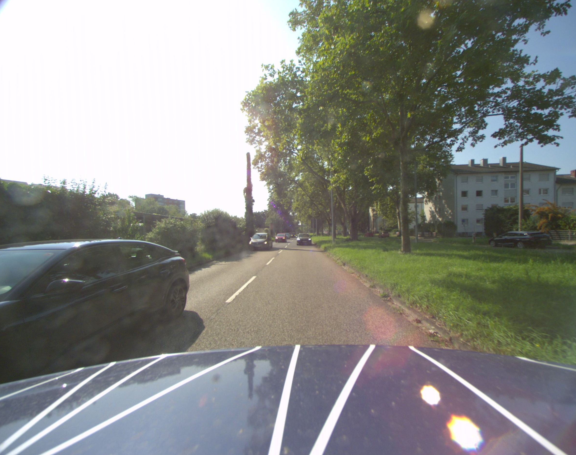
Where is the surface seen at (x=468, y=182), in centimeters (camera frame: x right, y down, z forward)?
(3549, -878, 4182)

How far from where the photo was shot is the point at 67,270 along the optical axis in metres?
2.52

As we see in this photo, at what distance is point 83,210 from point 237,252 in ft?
40.0

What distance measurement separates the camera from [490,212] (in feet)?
93.9

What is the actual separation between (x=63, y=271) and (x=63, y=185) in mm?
5750

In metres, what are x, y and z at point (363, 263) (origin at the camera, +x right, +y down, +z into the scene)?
(2.80, 1.33, 7.96)

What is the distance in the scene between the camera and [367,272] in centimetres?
679

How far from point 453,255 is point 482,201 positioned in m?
45.4

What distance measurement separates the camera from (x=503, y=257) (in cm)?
780

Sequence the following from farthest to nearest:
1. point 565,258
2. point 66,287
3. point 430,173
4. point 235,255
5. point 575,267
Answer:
1. point 430,173
2. point 235,255
3. point 565,258
4. point 575,267
5. point 66,287

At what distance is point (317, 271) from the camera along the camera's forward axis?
27.7ft

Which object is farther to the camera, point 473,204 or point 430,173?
point 473,204

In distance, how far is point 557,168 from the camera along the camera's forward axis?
39394 millimetres

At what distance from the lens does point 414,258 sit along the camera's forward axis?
313 inches

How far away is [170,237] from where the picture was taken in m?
10.8

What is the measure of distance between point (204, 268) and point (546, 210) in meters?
34.6

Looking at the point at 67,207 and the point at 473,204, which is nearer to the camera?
the point at 67,207

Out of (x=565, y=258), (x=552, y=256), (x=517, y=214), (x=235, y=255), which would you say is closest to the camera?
(x=565, y=258)

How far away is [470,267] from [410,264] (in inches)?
61.6

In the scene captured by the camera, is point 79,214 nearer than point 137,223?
Yes

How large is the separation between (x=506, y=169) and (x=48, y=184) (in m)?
60.0

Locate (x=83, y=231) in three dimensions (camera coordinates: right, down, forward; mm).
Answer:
(-5814, 124, 6629)

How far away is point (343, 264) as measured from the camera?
9.55 meters
